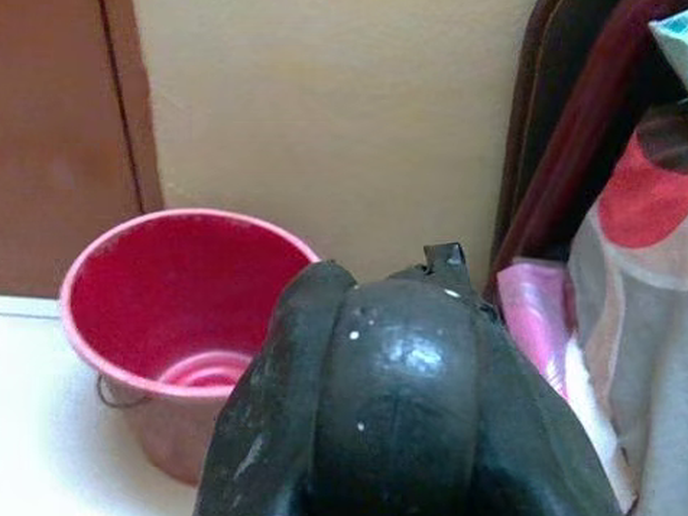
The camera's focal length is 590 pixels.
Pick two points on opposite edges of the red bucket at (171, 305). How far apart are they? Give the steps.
Actual size: about 26.0 cm
Edges: (117, 406), (222, 212)
Size in pixels = sqrt((222 - 117)^2 + (406 - 212)^2) = 221 px
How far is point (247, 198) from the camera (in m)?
0.786
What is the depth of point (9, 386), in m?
0.835
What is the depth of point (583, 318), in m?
0.564
